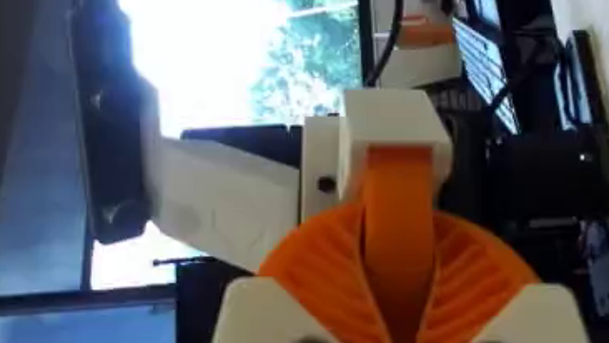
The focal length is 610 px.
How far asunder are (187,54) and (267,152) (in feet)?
9.135

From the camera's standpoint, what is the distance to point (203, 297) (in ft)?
6.296

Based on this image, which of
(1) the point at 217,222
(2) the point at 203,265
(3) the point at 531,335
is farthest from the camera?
(2) the point at 203,265

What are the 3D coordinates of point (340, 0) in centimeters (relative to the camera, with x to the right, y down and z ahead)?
(17.6, -81.2, 293.5)

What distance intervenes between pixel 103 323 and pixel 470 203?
89.04 inches

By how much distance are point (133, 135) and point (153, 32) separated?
290.1cm

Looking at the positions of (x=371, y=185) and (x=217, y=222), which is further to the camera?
(x=217, y=222)

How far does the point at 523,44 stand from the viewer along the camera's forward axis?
73.3cm

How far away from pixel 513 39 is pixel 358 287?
2.096 ft

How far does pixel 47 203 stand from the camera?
8.491 feet

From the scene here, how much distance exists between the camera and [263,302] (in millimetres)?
126

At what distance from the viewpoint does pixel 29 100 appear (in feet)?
8.965

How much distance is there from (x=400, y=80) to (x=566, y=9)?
1799mm

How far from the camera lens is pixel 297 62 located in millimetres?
2906

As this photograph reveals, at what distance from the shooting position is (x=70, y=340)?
94.77 inches

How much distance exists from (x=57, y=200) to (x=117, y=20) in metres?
2.450

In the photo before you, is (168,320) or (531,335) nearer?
(531,335)

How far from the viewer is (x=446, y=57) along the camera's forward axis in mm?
2159

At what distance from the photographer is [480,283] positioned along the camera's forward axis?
0.427ft

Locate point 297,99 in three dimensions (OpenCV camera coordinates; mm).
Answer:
(-28, -334, 2864)

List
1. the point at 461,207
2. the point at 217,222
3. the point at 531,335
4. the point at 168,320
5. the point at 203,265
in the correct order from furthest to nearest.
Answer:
1. the point at 168,320
2. the point at 203,265
3. the point at 461,207
4. the point at 217,222
5. the point at 531,335

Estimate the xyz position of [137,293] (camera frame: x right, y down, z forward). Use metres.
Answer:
(-0.628, 0.469, 2.410)

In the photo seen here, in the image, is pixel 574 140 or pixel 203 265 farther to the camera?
pixel 203 265
